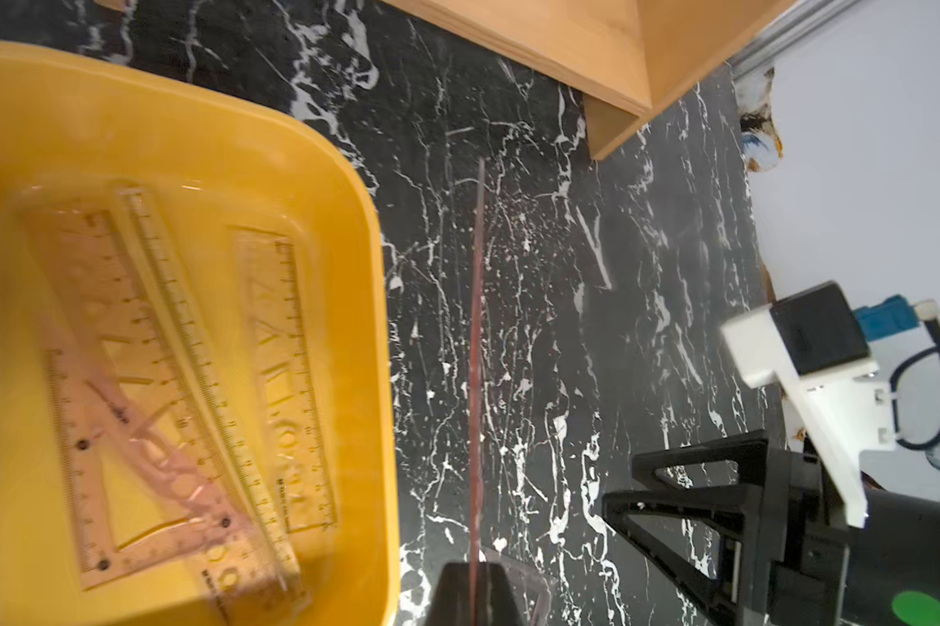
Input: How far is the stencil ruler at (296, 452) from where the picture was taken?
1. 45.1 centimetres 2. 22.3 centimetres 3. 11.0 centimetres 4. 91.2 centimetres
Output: 2.
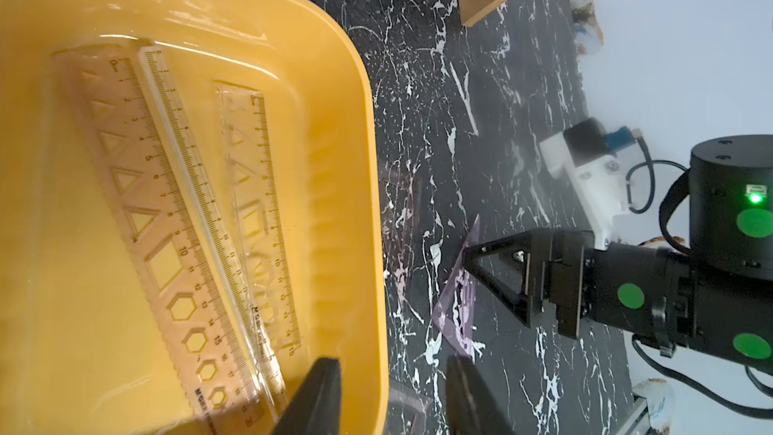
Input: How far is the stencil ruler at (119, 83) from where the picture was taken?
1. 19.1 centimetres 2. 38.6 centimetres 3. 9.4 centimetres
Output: 1.
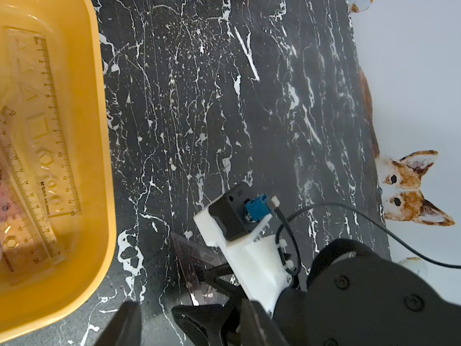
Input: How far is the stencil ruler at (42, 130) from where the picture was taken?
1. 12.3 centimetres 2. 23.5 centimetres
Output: 2.
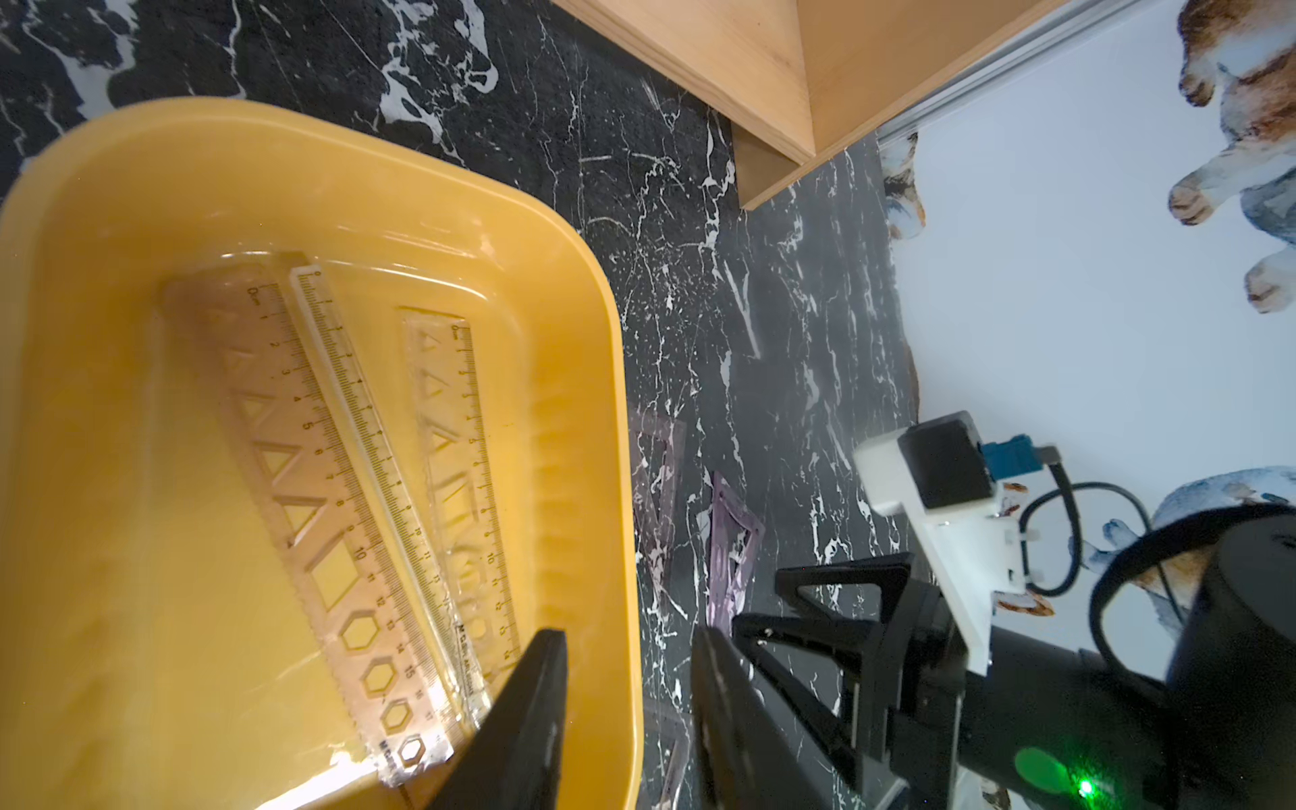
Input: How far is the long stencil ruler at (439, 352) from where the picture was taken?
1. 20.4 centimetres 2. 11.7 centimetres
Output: 1.
